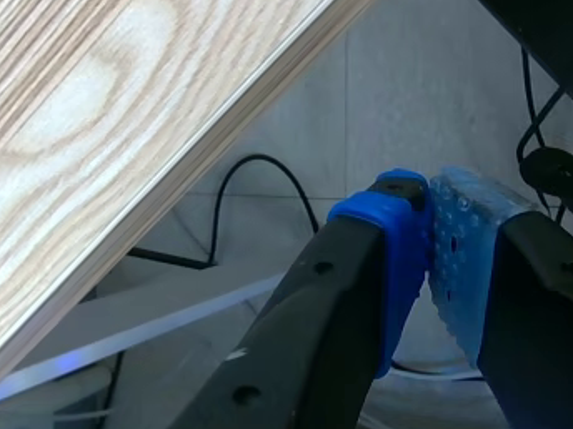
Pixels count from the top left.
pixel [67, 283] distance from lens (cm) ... 16.8
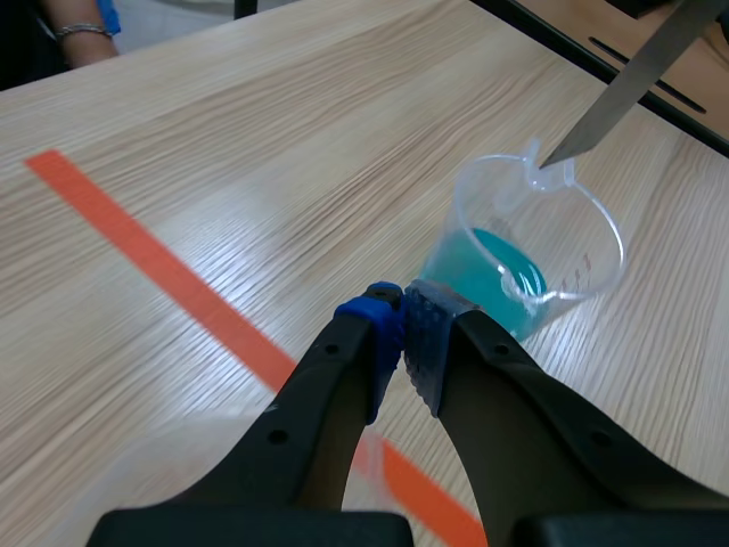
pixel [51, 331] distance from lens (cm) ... 21.7
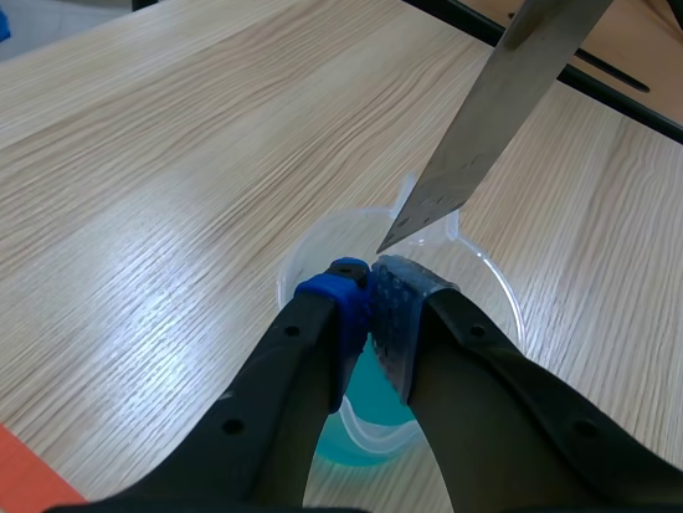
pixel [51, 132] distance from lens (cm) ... 30.5
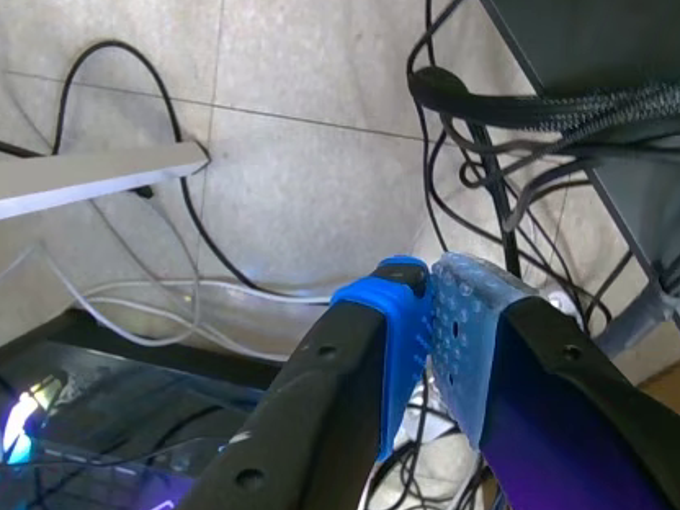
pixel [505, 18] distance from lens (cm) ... 27.2
